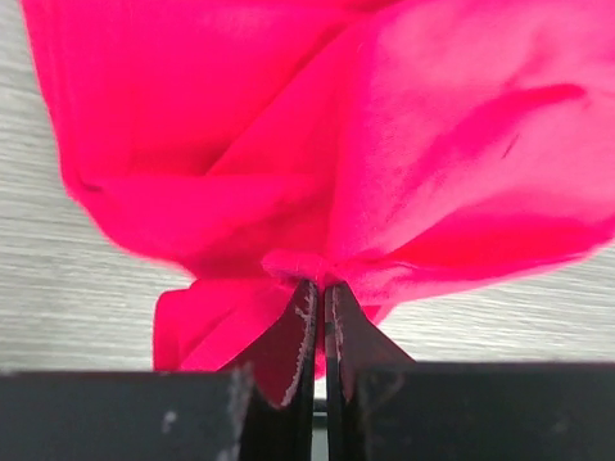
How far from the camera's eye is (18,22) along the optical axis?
0.178 m

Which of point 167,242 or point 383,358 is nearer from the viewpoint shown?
point 383,358

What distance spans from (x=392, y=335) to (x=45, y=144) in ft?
0.594

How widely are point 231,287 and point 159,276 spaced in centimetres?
5.8

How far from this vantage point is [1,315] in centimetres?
21.6

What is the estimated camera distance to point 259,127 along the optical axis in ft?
0.649

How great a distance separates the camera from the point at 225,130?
201 millimetres

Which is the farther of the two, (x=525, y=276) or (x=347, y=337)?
(x=525, y=276)

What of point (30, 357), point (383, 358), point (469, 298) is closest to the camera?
point (383, 358)

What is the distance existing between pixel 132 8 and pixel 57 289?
11.8 centimetres

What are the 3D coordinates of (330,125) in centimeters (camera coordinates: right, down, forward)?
(0.9, -4.2, 19.9)

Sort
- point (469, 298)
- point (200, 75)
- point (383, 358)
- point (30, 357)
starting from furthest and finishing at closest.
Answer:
1. point (469, 298)
2. point (30, 357)
3. point (200, 75)
4. point (383, 358)

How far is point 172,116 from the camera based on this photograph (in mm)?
195

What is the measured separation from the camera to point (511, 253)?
246 millimetres

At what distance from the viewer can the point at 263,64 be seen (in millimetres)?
194

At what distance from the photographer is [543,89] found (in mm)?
217

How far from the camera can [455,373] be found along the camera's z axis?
3.4 centimetres

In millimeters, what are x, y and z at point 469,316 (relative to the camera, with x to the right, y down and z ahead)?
(88, 47, 269)

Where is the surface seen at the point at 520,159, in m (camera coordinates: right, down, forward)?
(0.096, -0.032, 0.222)

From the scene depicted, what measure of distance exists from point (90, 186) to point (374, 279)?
4.68 inches

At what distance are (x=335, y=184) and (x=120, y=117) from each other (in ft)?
0.278

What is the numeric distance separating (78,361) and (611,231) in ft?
0.900

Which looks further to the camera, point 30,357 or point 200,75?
point 30,357
